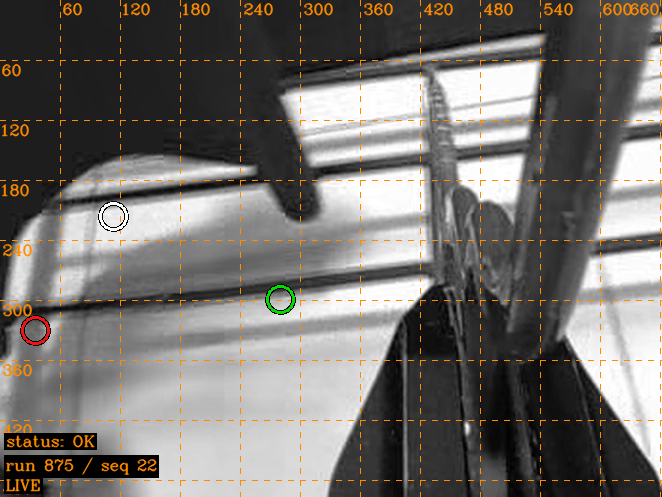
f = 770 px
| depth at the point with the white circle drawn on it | 84.8 centimeters |
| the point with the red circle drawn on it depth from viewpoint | 81.2 centimeters |
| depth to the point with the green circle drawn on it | 77.6 centimeters |
